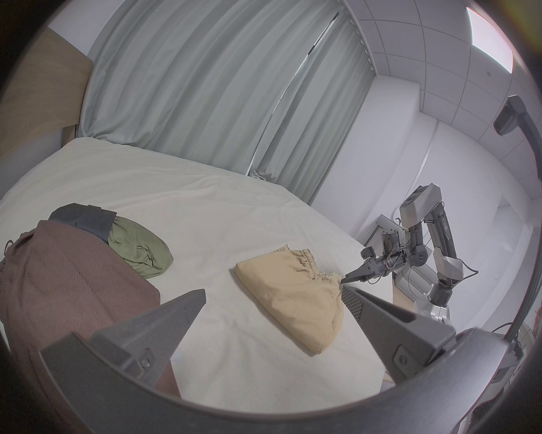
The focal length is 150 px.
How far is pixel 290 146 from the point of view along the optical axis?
1526 millimetres

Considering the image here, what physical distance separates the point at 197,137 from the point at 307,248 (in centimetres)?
108.7

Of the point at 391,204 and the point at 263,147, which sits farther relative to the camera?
the point at 391,204

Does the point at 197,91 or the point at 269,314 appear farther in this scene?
the point at 197,91

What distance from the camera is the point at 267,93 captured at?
1.030m

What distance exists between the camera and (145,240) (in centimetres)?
21.4

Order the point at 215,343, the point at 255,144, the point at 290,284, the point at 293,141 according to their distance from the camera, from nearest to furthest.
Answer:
the point at 215,343, the point at 290,284, the point at 255,144, the point at 293,141

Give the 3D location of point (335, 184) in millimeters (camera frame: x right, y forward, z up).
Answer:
(1020, 2165, 508)

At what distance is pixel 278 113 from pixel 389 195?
7.200 ft

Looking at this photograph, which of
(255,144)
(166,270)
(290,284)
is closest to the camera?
(166,270)

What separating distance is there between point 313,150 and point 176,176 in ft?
5.478

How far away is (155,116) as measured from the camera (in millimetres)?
672

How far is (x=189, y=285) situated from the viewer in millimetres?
231

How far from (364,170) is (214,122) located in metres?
2.072

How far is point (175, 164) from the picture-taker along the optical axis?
0.756m

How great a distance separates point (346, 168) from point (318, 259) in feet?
6.642

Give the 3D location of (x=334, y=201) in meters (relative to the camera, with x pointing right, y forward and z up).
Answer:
(1.003, 2.202, 0.243)

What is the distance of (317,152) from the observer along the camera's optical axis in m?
1.840

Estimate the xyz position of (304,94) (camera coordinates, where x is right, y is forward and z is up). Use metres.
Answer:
(0.330, 1.172, 1.213)

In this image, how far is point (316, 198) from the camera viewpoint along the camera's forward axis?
92.43 inches

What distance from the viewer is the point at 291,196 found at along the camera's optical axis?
1522mm

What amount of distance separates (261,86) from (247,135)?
448 mm

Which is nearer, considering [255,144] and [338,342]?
[338,342]
